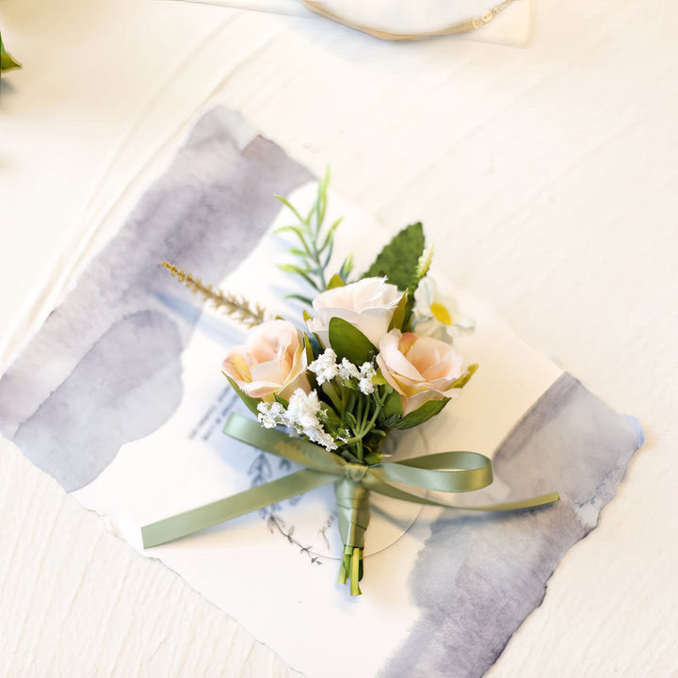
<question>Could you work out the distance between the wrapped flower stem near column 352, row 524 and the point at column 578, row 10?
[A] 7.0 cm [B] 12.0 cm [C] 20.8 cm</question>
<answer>[C]</answer>
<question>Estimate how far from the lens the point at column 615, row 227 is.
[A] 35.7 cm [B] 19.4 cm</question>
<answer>[A]</answer>
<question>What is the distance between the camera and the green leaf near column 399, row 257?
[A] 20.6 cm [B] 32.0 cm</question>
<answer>[B]</answer>
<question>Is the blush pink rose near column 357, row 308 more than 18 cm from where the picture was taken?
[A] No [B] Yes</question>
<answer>[B]</answer>
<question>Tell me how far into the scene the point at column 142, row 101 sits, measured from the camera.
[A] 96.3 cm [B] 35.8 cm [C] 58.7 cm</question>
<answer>[B]</answer>
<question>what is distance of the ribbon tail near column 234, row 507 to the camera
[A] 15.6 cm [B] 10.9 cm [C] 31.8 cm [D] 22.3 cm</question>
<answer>[C]</answer>
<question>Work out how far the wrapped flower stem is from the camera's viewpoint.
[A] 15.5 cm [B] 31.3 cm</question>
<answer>[B]</answer>
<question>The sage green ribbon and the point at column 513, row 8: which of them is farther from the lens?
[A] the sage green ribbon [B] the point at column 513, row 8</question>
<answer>[B]</answer>
